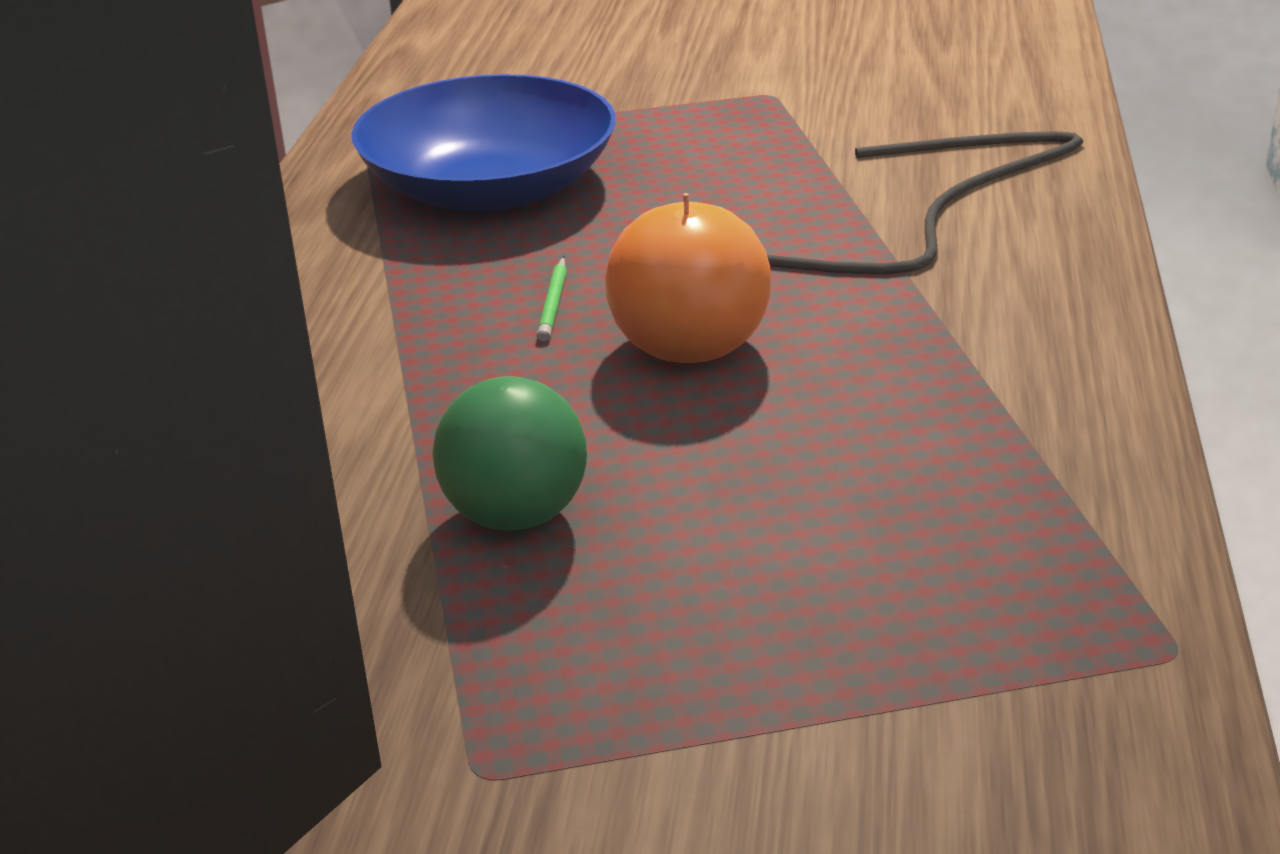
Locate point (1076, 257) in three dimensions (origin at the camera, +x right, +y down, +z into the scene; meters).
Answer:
(0.242, -0.094, 0.922)

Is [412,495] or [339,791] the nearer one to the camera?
[339,791]

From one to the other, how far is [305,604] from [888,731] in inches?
10.60

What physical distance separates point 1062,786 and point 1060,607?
0.328 feet

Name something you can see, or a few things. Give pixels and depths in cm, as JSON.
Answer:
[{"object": "ball", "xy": [509, 453], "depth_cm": 68.8}, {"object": "pen", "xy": [552, 302], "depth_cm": 88.6}]

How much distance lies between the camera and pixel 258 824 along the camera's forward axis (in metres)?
0.440

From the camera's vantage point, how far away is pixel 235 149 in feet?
1.192

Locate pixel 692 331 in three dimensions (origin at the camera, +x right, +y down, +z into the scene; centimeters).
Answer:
(2.5, -4.6, 80.2)

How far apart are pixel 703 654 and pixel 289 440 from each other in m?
0.289

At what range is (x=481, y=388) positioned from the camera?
0.706 m

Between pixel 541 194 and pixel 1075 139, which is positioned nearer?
pixel 541 194

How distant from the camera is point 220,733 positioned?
1.368ft

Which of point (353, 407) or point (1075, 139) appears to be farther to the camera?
point (1075, 139)

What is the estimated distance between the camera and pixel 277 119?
2010mm

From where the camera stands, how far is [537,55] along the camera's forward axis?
1209 millimetres

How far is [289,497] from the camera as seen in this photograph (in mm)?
412

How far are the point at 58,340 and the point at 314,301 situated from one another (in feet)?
1.897

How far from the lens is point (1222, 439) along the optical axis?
2334 mm
